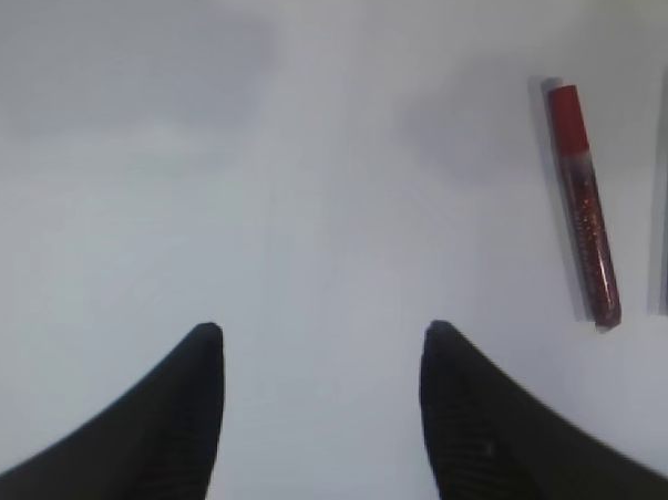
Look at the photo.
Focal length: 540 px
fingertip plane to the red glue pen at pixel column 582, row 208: 0.155 m.
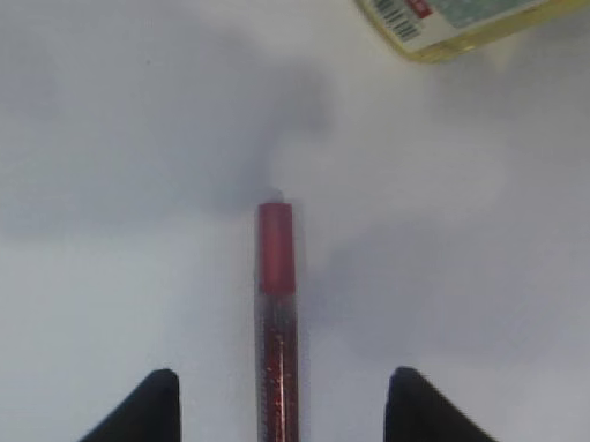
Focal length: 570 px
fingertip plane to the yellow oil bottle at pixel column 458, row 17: 0.092 m.
